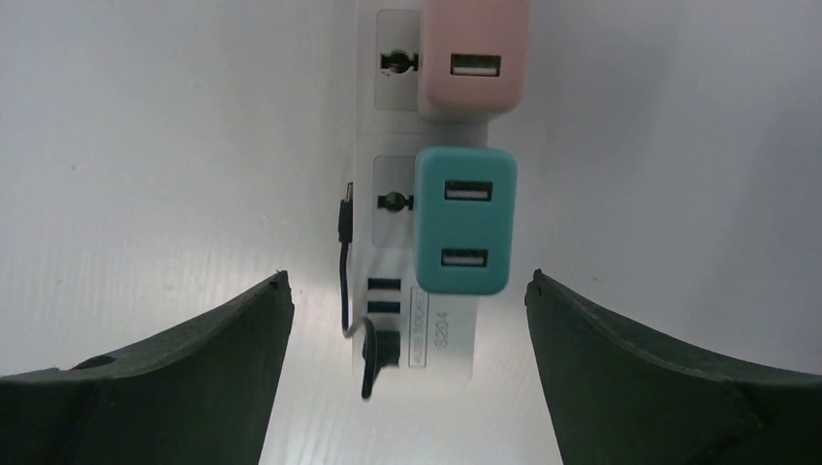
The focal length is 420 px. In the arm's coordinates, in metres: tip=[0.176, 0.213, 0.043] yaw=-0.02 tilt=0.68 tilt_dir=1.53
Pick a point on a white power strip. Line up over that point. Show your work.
White power strip: at (435, 320)
Where the gripper would land: (409, 271)
Gap right in the image ≈ 0.009 m
Gap up in the image ≈ -0.020 m
Image right, in the arm's axes = (cos(yaw), sin(yaw)) = (cos(-0.02), sin(-0.02)) = (1.000, -0.020)
Image up, in the arm's axes = (-sin(yaw), cos(yaw)) = (0.020, 1.000)
Move = gap right × image right + gap up × image up = 0.009 × (1.000, -0.020) + (-0.020) × (0.020, 1.000) = (0.009, -0.020) m
New position = tip + move = (0.176, 0.213) + (0.009, -0.020) = (0.185, 0.193) m
Distance to move = √(0.009² + (-0.020)²) = 0.022 m
Lined up before the move (within 0.02 m)? 0.022 ≥ 0.02, so no
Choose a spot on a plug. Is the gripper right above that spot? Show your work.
Plug: at (466, 176)
Where the gripper would land: (409, 271)
Gap right in the image ≈ 0.014 m
Gap up in the image ≈ 0.039 m
Image right, in the arm's axes = (cos(yaw), sin(yaw)) = (cos(-0.02), sin(-0.02)) = (1.000, -0.020)
Image up, in the arm's axes = (-sin(yaw), cos(yaw)) = (0.020, 1.000)
Move = gap right × image right + gap up × image up = 0.014 × (1.000, -0.020) + 0.039 × (0.020, 1.000) = (0.015, 0.039) m
New position = tip + move = (0.176, 0.213) + (0.015, 0.039) = (0.191, 0.252) m
Distance to move = √(0.015² + 0.039²) = 0.042 m
Lined up (within 0.02 m)? 0.042 ≥ 0.02, so no
